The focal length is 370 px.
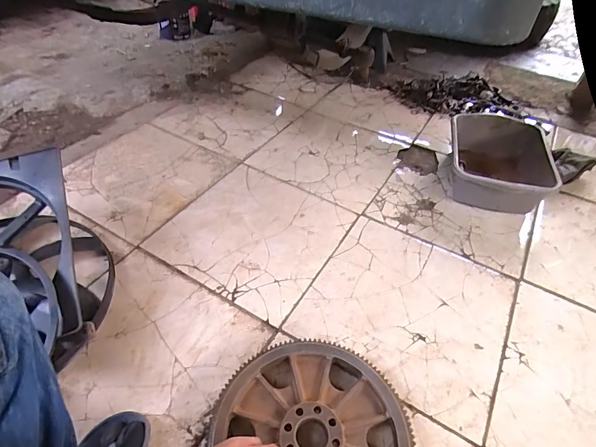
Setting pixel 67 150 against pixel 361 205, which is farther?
pixel 67 150

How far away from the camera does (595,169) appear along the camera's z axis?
3.617 feet

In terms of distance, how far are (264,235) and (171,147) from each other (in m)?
0.482

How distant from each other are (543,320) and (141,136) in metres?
1.210

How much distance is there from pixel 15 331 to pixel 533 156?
1.285 metres

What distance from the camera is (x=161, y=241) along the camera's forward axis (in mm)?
898

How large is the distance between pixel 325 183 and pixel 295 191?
9.6cm

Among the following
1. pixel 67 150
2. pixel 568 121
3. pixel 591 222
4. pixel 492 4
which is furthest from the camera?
pixel 568 121

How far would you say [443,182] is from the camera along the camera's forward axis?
1092 mm

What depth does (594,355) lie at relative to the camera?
0.728 metres

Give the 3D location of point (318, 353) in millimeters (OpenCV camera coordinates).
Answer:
(37, 237, 672)

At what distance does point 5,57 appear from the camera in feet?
4.999

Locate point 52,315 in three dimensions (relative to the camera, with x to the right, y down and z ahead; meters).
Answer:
(-0.416, 0.156, 0.627)

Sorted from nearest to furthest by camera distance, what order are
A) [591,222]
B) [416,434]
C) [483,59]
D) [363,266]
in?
[416,434]
[363,266]
[591,222]
[483,59]

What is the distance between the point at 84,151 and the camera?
44.49 inches

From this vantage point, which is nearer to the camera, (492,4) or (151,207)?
(492,4)

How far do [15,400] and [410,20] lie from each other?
2.180 feet

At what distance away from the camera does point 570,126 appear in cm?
131.0

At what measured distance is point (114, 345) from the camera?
2.360 ft

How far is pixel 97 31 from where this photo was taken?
168.8 centimetres

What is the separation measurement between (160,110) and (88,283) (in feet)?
2.377

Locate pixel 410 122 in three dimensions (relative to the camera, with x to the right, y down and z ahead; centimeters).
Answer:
(40.0, -35.8, 131.2)

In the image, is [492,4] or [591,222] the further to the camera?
[591,222]
